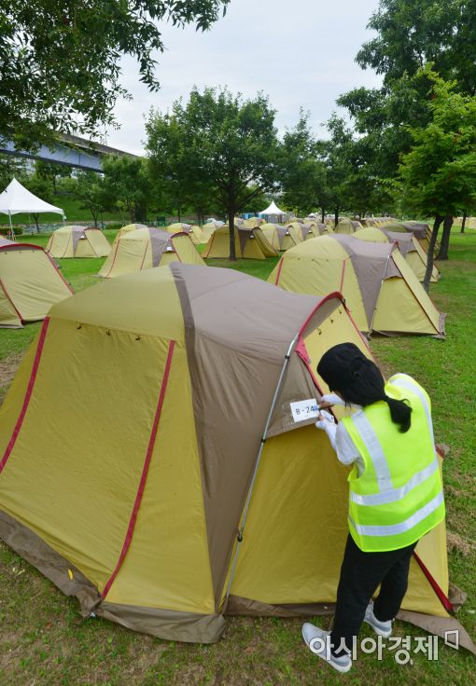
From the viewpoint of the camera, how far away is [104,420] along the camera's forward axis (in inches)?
124

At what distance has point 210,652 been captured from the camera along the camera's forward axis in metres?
2.50

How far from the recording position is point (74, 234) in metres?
19.6

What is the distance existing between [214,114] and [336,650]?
54.7 ft

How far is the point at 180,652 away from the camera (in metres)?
2.51

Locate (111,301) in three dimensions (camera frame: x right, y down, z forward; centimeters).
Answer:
(-109, -36, 344)

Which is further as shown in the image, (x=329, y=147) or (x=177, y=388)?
(x=329, y=147)

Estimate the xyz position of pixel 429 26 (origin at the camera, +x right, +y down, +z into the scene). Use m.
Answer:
(6.79, -11.22, 14.12)

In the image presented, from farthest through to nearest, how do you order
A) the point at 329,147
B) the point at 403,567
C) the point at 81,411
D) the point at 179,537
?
1. the point at 329,147
2. the point at 81,411
3. the point at 179,537
4. the point at 403,567

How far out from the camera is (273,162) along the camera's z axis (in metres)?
16.0

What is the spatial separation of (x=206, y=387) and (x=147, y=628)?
1.61 meters

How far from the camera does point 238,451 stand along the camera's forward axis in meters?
2.74

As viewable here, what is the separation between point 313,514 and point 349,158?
55.3 feet

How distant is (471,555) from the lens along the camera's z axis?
315 cm

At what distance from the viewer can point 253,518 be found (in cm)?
272

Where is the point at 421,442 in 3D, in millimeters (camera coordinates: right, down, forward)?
(914, 496, 1987)

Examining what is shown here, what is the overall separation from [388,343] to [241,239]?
12875mm

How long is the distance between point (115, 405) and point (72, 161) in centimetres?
3395

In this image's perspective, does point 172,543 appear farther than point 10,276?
No

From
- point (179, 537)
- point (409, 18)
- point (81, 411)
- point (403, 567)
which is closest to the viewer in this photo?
point (403, 567)

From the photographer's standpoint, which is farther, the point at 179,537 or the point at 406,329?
the point at 406,329

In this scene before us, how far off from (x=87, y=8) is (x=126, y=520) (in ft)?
16.4

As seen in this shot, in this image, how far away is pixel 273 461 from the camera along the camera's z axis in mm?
2738
